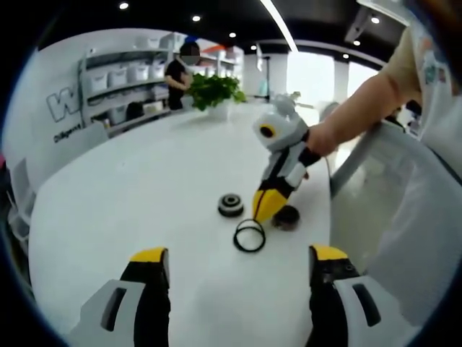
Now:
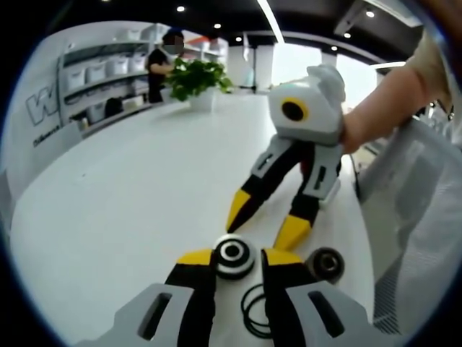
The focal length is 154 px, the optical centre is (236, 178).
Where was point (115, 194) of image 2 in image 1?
[154, 176]
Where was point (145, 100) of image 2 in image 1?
[164, 105]
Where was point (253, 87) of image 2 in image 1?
[267, 97]
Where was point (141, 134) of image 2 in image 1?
[167, 137]
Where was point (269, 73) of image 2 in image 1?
[284, 82]
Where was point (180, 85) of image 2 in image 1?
[199, 97]
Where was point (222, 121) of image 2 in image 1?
[235, 129]
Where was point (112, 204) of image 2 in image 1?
[153, 181]
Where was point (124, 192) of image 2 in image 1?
[161, 175]
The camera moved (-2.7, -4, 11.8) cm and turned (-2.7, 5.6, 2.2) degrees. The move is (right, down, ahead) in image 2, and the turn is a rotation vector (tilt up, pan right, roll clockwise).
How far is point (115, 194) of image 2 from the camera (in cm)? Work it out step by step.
Match in image 1: (154, 176)
Lens distortion: too large to triangulate
Depth by eye ≈ 20.5 cm
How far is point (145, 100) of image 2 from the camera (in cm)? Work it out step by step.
Match in image 1: (164, 105)
Lens distortion: too large to triangulate
Depth by eye ≈ 205.8 cm
